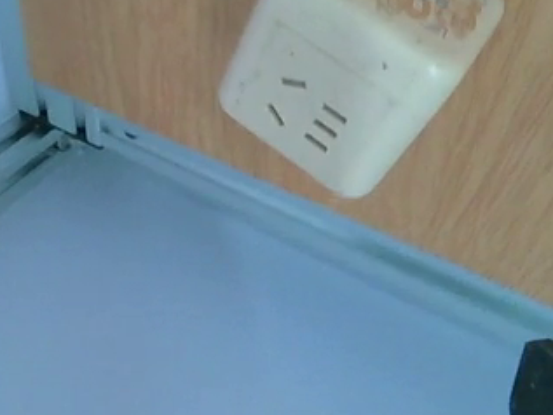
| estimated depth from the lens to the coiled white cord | Can't see any coiled white cord |
